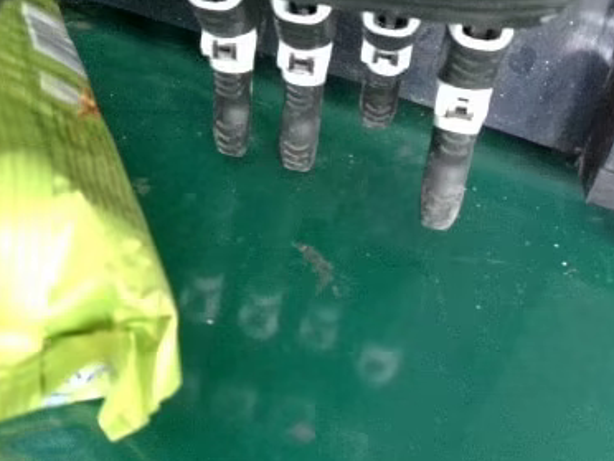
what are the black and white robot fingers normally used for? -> gripping and picking things up
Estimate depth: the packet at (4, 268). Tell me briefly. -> Depth: 8.3 centimeters.
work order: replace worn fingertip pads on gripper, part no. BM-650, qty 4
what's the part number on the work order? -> BM-650
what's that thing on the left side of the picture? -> a shiny yellow-green plastic packet
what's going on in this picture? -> a robot hand with black and white fingers hangs over a scuffed green surface, with a shiny plastic packet off to one side.
